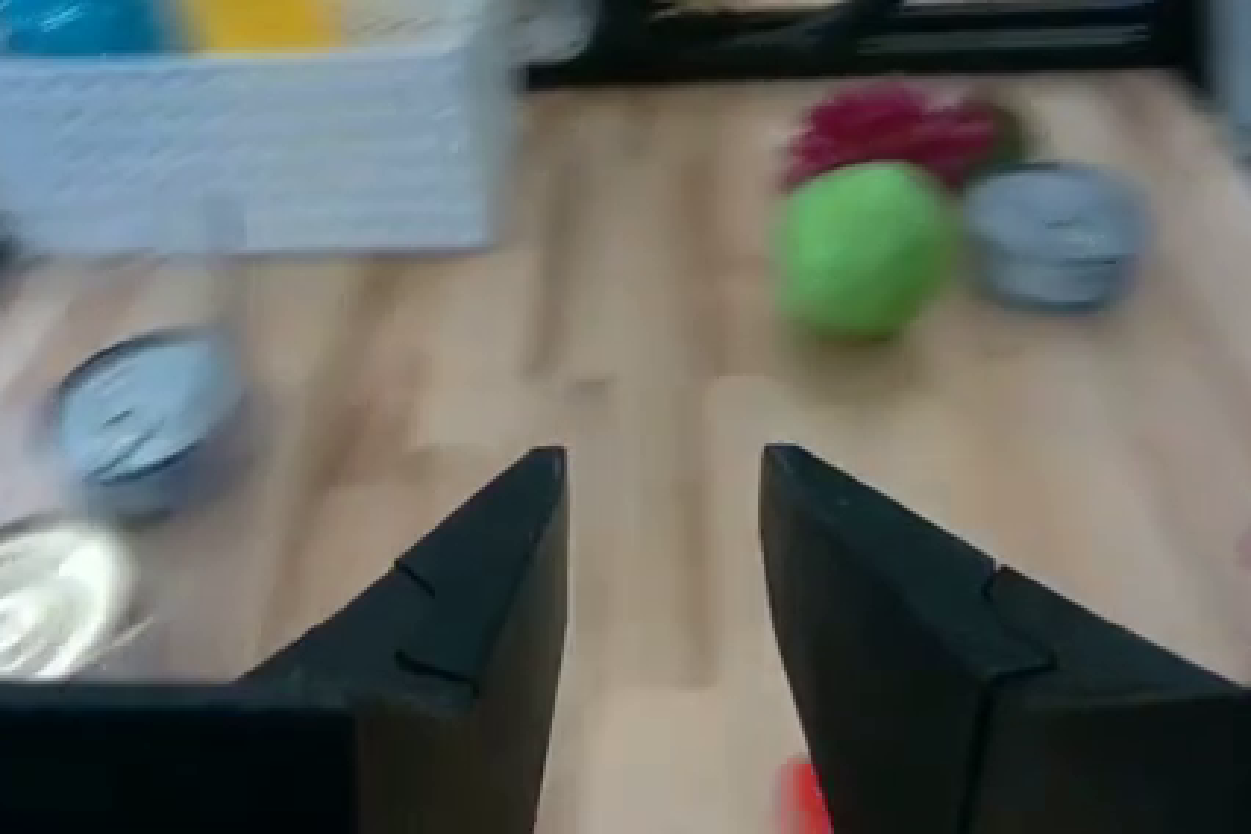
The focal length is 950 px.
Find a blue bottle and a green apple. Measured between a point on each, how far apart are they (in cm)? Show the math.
Blue bottle: at (77, 10), depth ~ 51.4 cm
Green apple: at (864, 227), depth ~ 41.7 cm
Gap across the image ~ 41.9 cm
Depth gap = 51.4 - 41.7 = 9.7 cm
Total distance = sqrt(gap across the image**2 + depth gap**2) = sqrt(41.9**2 + 9.7**2) = 43.0 cm
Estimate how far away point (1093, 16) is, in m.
0.652
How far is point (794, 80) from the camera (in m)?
0.651
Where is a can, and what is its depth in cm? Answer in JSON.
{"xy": [19, 612], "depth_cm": 32.6}
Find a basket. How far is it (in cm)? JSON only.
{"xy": [345, 145], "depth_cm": 49.0}
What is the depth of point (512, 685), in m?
0.067
